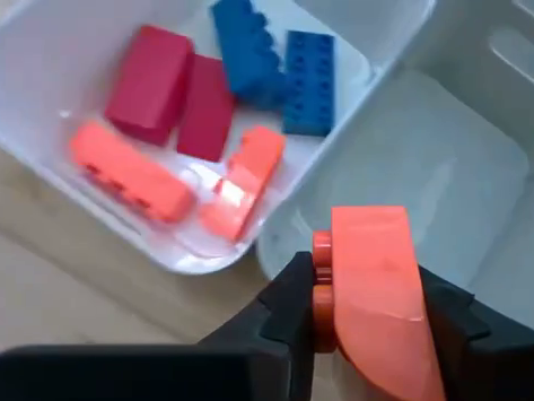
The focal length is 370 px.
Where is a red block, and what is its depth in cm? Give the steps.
Pixel: (146, 106)
Edges: (135, 136), (170, 33)
Size in the image = sqrt((170 - 135)^2 + (136 - 33)^2) = 109 px
Actual size: about 6.4 cm
Distance = focal length * actual size / size in the image = 370 * 6.4 / 109 = 21.7 cm
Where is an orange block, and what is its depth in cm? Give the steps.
Pixel: (117, 165)
Edges: (76, 135), (186, 214)
Size in the image = sqrt((186 - 76)^2 + (214 - 135)^2) = 135 px
Actual size: about 7.0 cm
Distance = focal length * actual size / size in the image = 370 * 7.0 / 135 = 19.2 cm
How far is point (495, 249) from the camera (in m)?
0.250
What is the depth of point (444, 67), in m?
0.257
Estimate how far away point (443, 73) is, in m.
0.262
